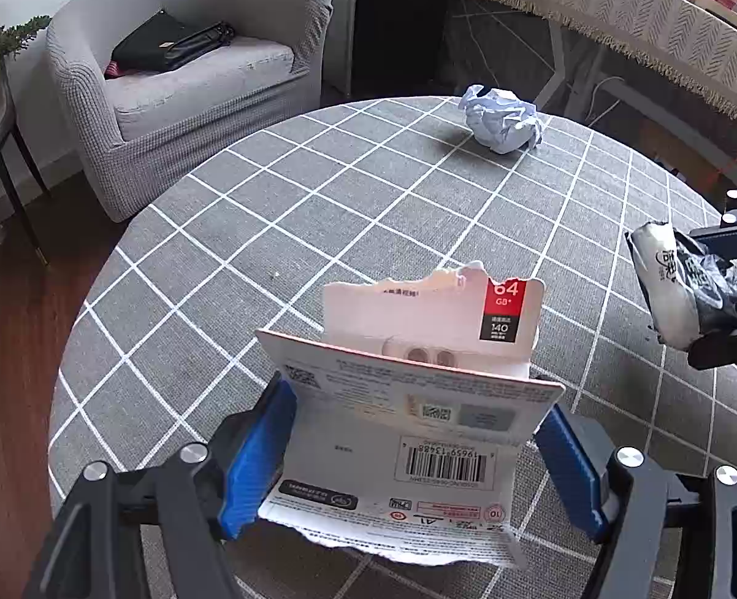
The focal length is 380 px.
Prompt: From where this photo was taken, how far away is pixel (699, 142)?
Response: The estimated depth of pixel (699, 142) from the camera is 61.7 cm.

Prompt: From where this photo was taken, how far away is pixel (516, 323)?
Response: The estimated depth of pixel (516, 323) from the camera is 11.5 cm.

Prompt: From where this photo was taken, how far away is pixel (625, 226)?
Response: The estimated depth of pixel (625, 226) from the camera is 19.7 cm.

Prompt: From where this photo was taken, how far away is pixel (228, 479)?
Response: The estimated depth of pixel (228, 479) from the camera is 7.1 cm.

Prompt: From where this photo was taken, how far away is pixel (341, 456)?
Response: The estimated depth of pixel (341, 456) from the camera is 11.1 cm.

